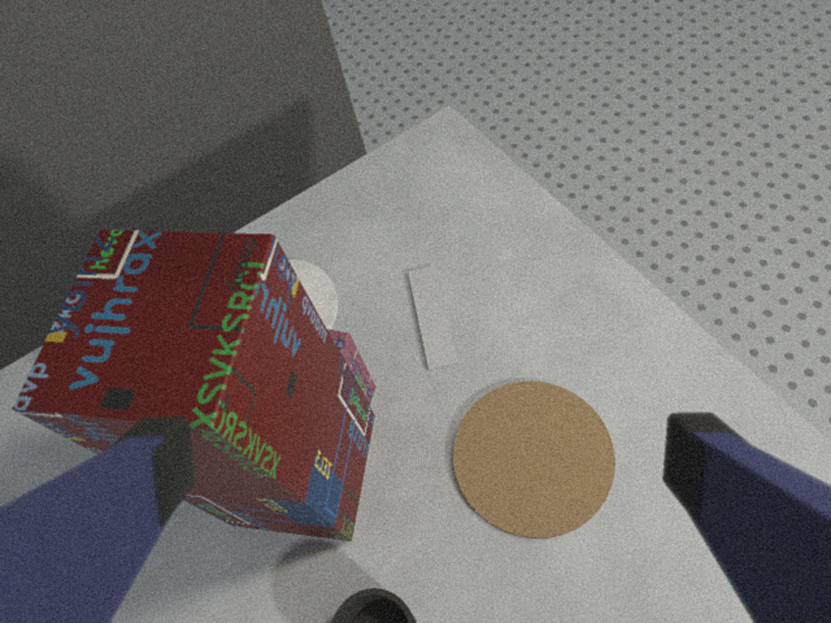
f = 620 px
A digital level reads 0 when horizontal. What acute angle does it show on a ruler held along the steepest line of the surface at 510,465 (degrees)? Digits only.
0

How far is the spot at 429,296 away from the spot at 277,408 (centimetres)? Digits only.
21.9

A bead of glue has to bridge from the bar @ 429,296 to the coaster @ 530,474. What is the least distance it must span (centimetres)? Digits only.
3.1

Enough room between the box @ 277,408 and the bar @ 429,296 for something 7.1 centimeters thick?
Nope.

